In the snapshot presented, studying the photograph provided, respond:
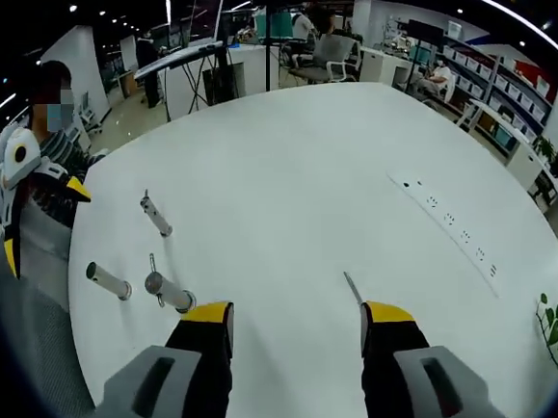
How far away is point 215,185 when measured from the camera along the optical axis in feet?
0.953

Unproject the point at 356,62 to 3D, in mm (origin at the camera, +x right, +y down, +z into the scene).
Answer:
(1225, -2422, 2537)

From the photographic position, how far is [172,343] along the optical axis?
2.45 inches

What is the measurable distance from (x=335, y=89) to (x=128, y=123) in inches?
124.50

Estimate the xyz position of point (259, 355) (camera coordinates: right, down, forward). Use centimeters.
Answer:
(-1.9, 13.3, 15.1)

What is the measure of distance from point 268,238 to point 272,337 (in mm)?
110

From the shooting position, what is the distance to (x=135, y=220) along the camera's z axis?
0.253 metres

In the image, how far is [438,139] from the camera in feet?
1.350

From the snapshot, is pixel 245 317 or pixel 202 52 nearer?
pixel 245 317

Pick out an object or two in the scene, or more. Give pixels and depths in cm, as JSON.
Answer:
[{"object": "loose cotter pin", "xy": [351, 287], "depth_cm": 19.1}]

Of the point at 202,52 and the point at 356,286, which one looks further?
the point at 202,52

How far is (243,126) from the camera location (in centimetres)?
40.2

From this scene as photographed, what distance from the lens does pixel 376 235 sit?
0.231 m

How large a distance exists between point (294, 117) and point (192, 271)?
37.7 centimetres

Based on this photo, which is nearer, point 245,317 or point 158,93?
point 245,317

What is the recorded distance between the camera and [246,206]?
263 millimetres

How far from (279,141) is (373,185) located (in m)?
0.184

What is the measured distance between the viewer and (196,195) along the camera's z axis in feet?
0.913
